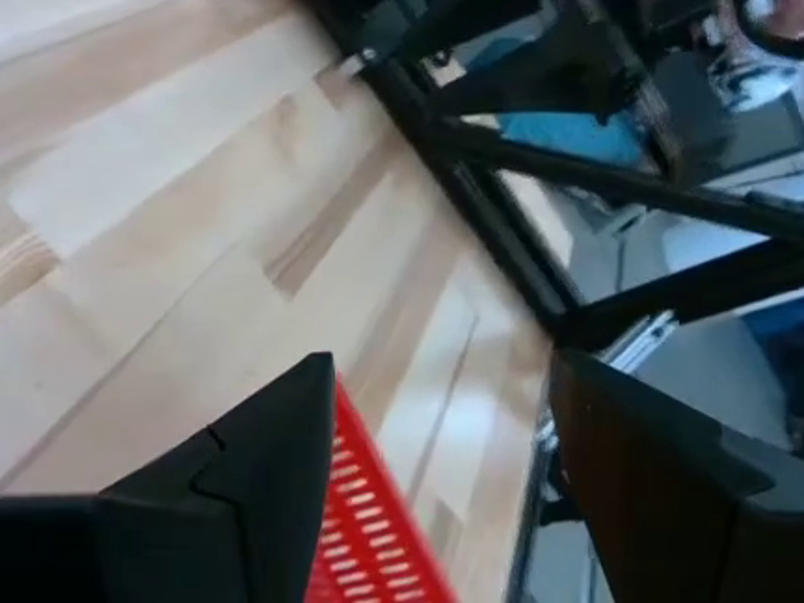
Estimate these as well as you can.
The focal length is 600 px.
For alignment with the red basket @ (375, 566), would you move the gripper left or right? left
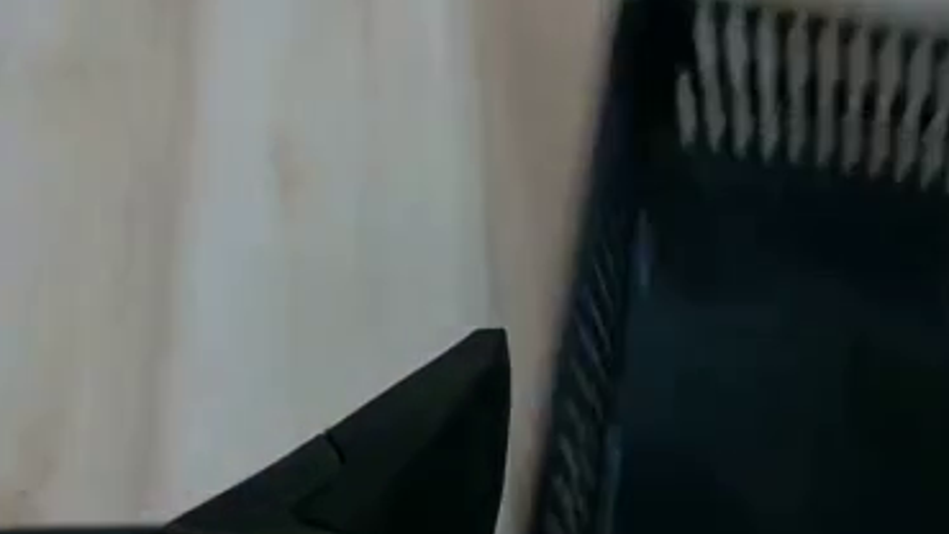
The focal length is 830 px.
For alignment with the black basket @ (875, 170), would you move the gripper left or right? right
